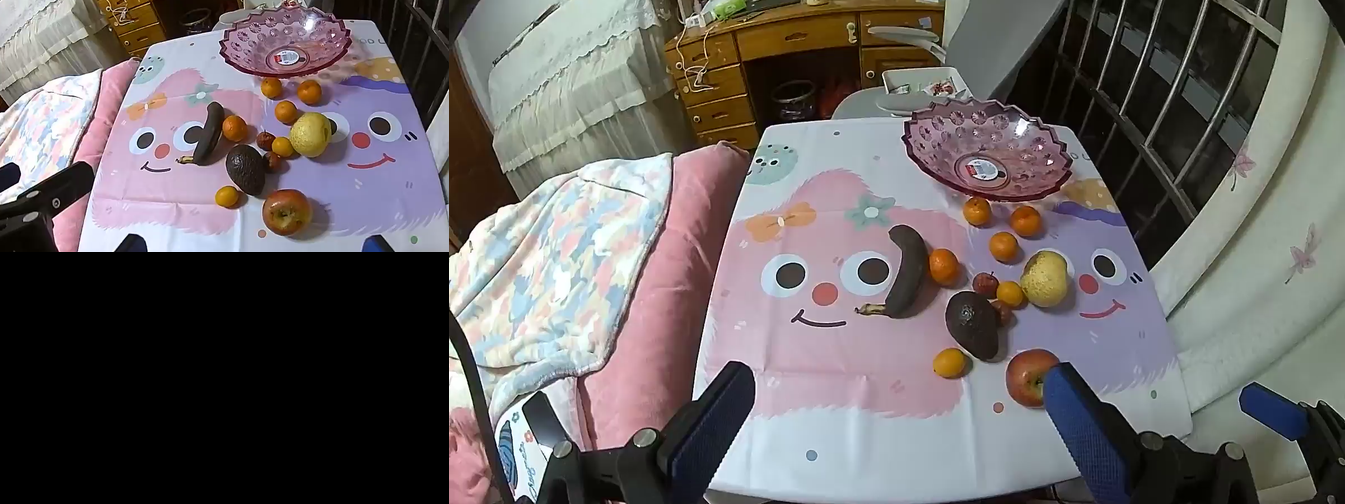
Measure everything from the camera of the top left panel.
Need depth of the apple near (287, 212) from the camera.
0.325 m.

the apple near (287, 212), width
0.065 m.

